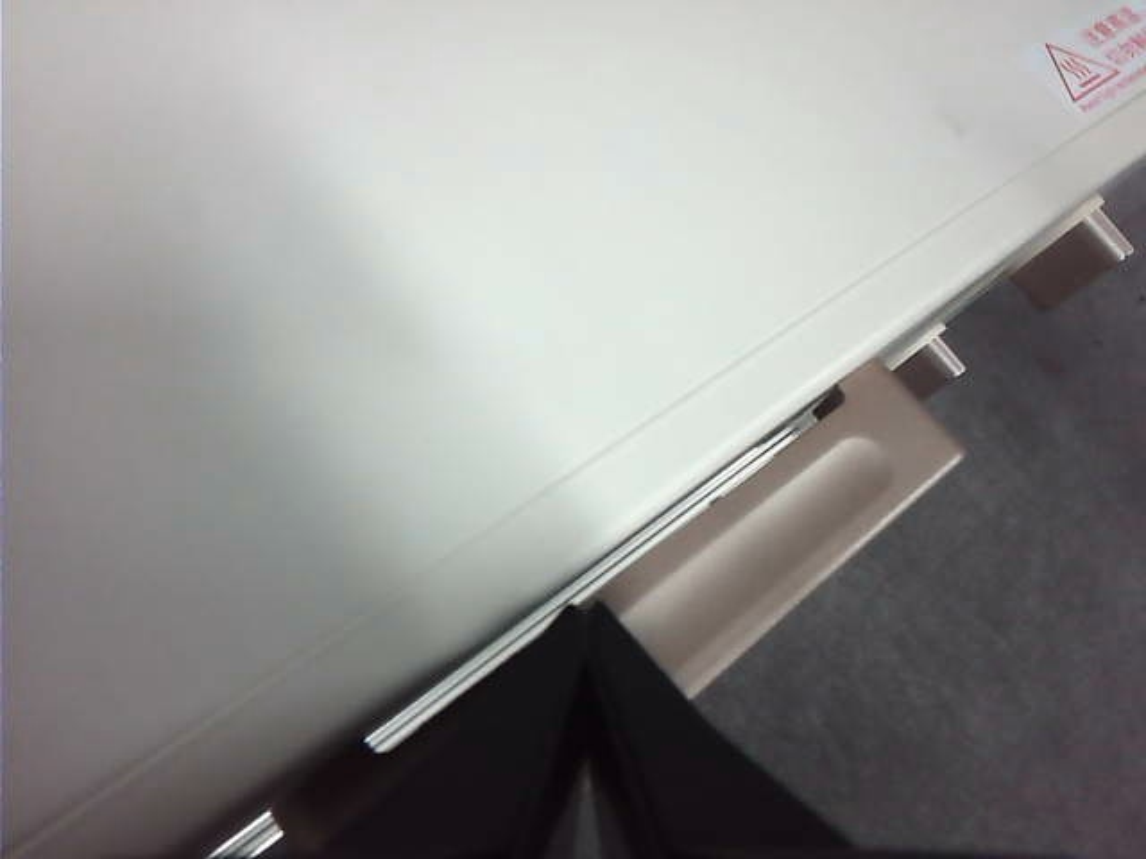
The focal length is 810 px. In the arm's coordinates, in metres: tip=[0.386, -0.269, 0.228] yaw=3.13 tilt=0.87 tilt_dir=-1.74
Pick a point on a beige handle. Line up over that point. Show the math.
Beige handle: pixel (788, 537)
Where the gripper would land: (593, 625)
Gap right in the image ≈ 0.036 m
Gap up in the image ≈ 0.018 m
Image right, in the arm's axes = (cos(yaw), sin(yaw)) = (cos(3.13), sin(3.13)) = (-1.000, 0.012)
Image up, in the arm's axes = (-sin(yaw), cos(yaw)) = (-0.012, -1.000)
Move = gap right × image right + gap up × image up = 0.036 × (-1.000, 0.012) + 0.018 × (-0.012, -1.000) = (-0.036, -0.018) m
Goal = tip + move = (0.386, -0.269) + (-0.036, -0.018) = (0.350, -0.287) m
Length of the move = √((-0.036)² + (-0.018)²) = 0.040 m
Lined up already (within 0.02 m)? 0.040 ≥ 0.02, so no
